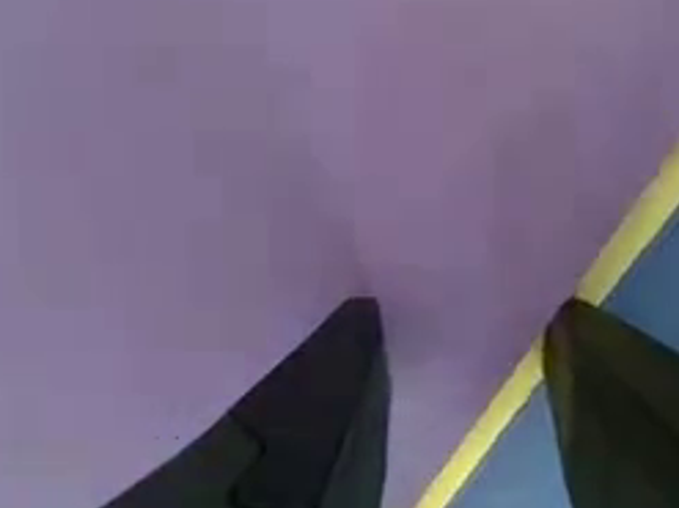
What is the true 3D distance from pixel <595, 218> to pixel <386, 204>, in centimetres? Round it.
approx. 3 cm
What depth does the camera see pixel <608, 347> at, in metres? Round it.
approx. 0.09 m
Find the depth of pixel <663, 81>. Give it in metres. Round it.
approx. 0.10 m
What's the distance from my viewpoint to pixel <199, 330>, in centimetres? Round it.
approx. 14 cm
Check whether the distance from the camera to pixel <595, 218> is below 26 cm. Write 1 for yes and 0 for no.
1
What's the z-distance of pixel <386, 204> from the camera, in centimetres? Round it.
approx. 12 cm
